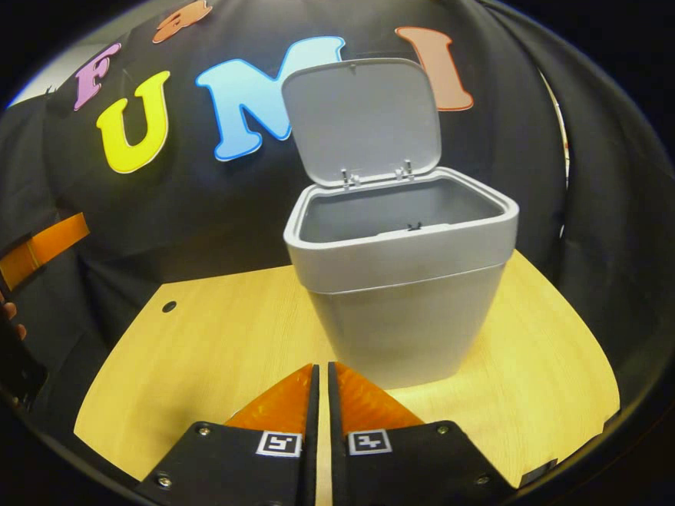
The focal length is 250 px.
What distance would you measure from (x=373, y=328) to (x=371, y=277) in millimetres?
76

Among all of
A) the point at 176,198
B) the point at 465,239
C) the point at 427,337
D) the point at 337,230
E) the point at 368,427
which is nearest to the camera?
the point at 368,427

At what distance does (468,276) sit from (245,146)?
514mm

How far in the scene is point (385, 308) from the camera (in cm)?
21.7

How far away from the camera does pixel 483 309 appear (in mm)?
216

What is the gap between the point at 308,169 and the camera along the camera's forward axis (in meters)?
0.32

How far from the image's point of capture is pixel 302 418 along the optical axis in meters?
0.08

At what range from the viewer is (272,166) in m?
0.51

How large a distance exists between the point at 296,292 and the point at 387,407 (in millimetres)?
515

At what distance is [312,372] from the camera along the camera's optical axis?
12.2 centimetres

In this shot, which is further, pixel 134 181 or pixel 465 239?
pixel 134 181

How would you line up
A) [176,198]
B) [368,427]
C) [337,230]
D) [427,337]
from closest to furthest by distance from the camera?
1. [368,427]
2. [427,337]
3. [337,230]
4. [176,198]

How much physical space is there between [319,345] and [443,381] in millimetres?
238

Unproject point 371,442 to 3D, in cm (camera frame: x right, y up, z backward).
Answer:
(1.3, -6.8, -5.5)

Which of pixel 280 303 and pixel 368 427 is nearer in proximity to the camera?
pixel 368 427

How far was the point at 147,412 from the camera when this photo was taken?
288 mm

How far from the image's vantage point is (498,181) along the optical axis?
0.56 metres

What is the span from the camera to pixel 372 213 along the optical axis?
1.185 feet

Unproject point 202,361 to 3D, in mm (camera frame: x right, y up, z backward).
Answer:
(-291, -267, -425)

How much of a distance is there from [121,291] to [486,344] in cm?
112.5

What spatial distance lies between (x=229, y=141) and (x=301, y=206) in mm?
362

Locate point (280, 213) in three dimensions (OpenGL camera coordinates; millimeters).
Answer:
(-140, 111, -589)

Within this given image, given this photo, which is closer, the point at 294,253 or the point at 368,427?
the point at 368,427
